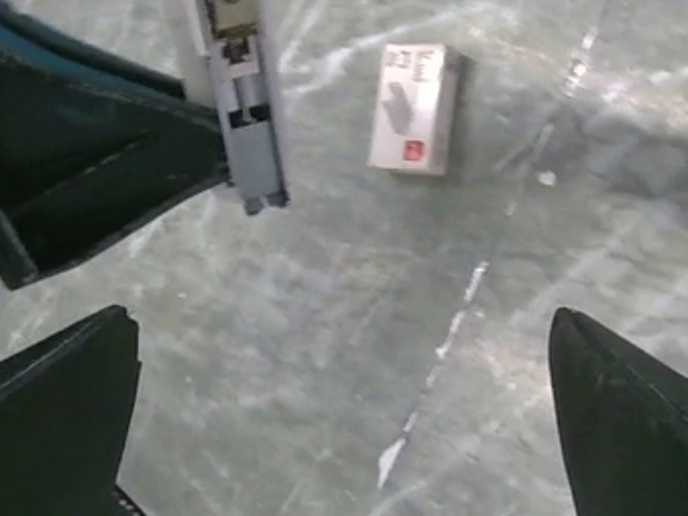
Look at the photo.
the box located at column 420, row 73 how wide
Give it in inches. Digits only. 1.3
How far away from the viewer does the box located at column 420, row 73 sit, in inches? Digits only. 13.0
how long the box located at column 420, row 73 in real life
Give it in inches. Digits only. 2.1
